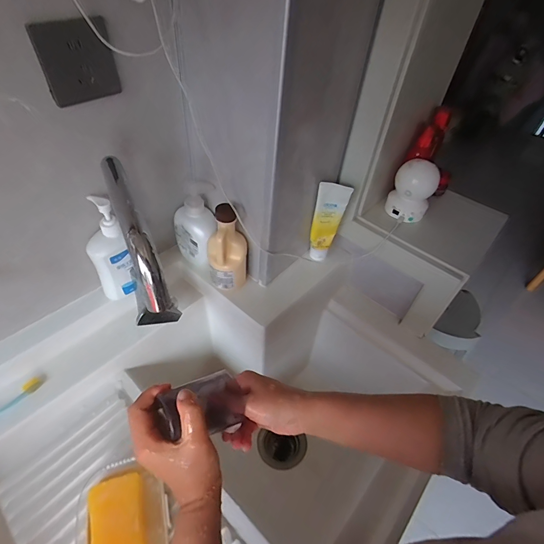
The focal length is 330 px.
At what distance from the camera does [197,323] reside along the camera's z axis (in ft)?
2.25

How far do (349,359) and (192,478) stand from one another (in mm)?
530

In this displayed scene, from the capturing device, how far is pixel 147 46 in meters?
0.46

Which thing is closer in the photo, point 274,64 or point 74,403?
point 274,64

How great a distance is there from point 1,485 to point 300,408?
441 millimetres

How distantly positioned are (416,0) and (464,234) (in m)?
0.50

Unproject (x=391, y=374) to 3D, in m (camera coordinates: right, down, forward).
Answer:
(0.259, 0.221, 0.722)

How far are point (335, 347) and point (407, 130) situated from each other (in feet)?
1.61

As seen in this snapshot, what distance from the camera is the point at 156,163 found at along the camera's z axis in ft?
1.83

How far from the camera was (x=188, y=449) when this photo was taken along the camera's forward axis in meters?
0.32

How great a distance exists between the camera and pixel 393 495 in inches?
23.04

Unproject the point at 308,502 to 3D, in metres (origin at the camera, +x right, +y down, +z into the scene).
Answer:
(0.073, 0.457, 0.661)

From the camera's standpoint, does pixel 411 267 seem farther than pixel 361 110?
No

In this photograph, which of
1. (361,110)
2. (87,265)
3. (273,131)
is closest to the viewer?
(273,131)

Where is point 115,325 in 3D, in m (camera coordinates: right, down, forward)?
(-0.285, 0.098, 0.605)

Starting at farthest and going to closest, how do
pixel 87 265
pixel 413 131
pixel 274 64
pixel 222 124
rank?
1. pixel 413 131
2. pixel 87 265
3. pixel 222 124
4. pixel 274 64

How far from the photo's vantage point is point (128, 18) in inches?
16.95

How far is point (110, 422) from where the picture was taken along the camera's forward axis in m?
0.53

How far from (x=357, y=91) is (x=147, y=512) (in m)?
0.70

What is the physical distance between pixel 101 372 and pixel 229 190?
1.277 ft

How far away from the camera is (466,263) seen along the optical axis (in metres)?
0.81

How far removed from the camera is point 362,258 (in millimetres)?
718

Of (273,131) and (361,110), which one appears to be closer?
(273,131)
